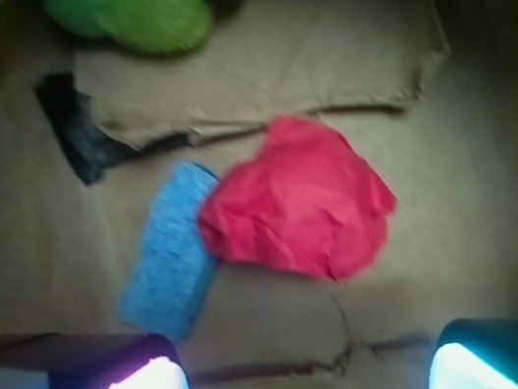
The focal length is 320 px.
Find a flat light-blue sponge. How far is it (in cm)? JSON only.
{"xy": [169, 255], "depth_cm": 12.1}
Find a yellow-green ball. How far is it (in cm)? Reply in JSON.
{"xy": [135, 20], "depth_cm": 10.6}
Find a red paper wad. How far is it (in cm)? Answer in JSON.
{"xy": [297, 201], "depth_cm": 9.1}
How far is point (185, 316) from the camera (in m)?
0.128
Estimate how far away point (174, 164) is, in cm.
13.7
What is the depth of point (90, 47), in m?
0.130
